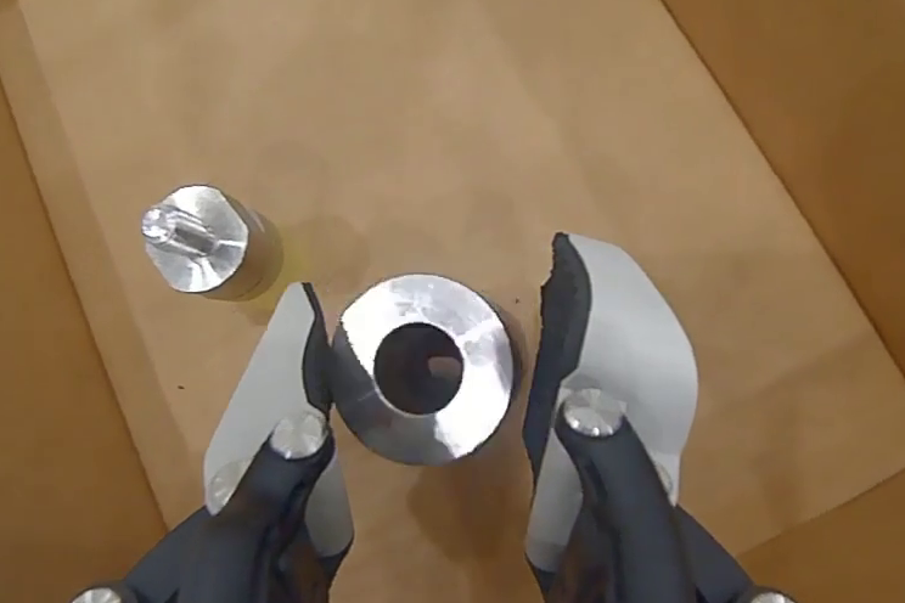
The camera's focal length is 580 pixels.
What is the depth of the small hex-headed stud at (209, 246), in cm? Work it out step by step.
Real size: about 2.4 cm
Opposite edges: (177, 290), (241, 203)
Size in the image = sqrt((241 - 177)^2 + (290 - 203)^2) = 108 px
Distance = focal length * real size / size in the image = 580 * 2.4 / 108 = 12.9 cm
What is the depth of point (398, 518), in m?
0.159
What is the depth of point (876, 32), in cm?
10.7
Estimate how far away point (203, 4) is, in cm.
19.0
